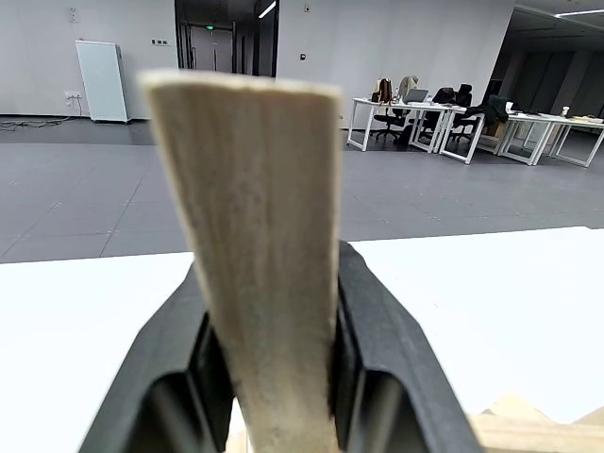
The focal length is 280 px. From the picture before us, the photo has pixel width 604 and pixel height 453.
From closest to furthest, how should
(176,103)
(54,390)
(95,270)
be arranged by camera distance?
1. (176,103)
2. (54,390)
3. (95,270)

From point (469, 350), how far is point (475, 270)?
0.160m

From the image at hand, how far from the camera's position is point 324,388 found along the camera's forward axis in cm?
6.3

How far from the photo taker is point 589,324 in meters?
0.335

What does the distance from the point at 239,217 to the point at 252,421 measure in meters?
0.053

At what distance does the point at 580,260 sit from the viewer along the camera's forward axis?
46.6cm

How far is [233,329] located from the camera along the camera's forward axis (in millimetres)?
57

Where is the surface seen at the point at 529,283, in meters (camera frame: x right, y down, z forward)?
(0.326, 0.068, 0.397)

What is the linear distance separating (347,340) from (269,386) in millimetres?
22

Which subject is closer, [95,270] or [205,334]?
[205,334]

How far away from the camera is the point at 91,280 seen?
0.325m

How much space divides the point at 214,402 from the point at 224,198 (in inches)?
1.66

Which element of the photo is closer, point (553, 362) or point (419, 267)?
point (553, 362)

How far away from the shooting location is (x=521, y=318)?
33.6 cm

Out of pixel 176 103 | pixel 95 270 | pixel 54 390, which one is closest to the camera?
pixel 176 103

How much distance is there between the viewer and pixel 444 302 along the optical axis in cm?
34.8

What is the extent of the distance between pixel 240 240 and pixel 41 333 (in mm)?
322

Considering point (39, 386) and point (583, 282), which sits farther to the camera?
point (583, 282)

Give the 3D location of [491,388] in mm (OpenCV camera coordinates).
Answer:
(174, 136, 253)

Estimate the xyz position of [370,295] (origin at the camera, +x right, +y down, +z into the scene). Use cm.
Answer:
(1.6, 1.3, 6.1)

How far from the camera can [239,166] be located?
49 mm

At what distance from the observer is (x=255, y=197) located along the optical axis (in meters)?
0.051
